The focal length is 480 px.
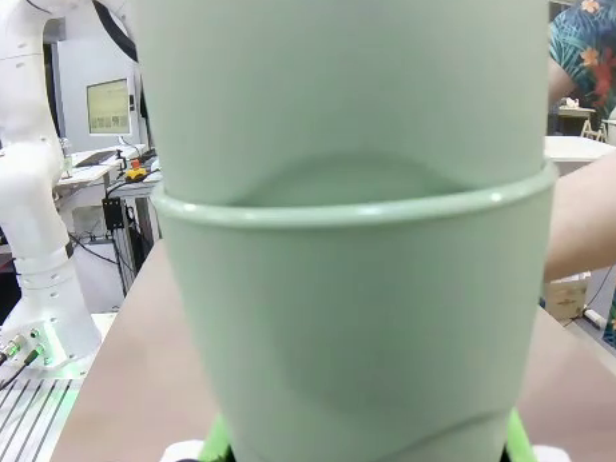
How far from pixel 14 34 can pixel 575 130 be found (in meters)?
4.933

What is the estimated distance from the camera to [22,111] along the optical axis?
0.658 m

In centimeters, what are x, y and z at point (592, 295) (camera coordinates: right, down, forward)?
(161.1, 35.3, 235.2)

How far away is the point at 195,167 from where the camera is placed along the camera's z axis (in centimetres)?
6.3

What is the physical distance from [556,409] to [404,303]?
451 millimetres

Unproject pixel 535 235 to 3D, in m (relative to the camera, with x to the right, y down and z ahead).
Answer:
(0.034, 0.000, 0.066)

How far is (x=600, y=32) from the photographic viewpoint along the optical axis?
489 millimetres

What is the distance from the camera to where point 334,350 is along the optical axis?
0.064m

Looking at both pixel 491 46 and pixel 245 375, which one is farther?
pixel 245 375

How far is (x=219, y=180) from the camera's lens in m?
0.061

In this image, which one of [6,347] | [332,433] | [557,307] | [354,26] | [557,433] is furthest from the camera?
[557,307]

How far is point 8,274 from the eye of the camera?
191.7 cm

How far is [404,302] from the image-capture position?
61 mm

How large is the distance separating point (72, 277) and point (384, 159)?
85.4 centimetres

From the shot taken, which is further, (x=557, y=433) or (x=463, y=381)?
(x=557, y=433)

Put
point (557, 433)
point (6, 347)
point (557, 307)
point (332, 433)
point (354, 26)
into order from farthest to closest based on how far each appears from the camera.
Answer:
point (557, 307) > point (6, 347) > point (557, 433) > point (332, 433) > point (354, 26)

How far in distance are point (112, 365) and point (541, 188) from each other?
581 mm

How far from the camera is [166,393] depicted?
490mm

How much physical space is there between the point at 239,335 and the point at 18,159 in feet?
2.443

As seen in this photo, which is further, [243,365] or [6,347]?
[6,347]

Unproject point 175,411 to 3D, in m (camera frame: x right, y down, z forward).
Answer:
(-0.140, 0.186, 0.459)

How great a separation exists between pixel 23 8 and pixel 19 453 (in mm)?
673

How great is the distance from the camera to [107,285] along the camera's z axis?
2.389m
